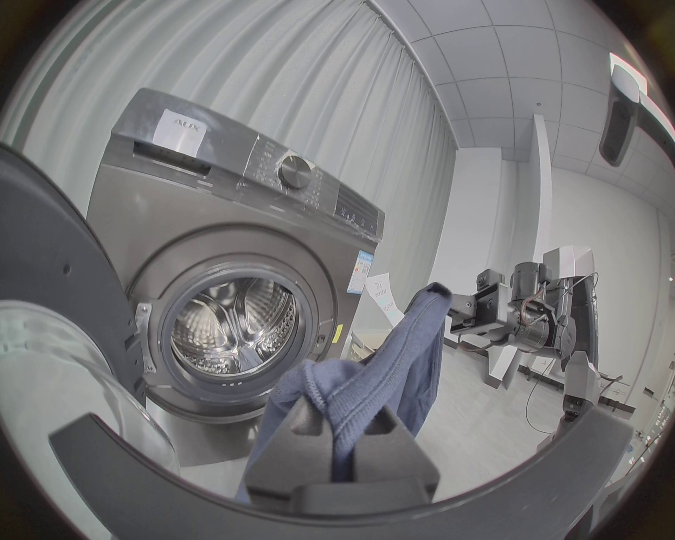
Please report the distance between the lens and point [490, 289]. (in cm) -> approximately 19.4cm
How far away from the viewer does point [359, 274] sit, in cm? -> approximately 48.7cm
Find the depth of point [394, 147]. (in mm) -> approximately 1290mm
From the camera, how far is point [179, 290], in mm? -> approximately 229mm
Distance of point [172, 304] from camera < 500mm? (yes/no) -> yes
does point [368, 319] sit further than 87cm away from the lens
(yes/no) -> yes
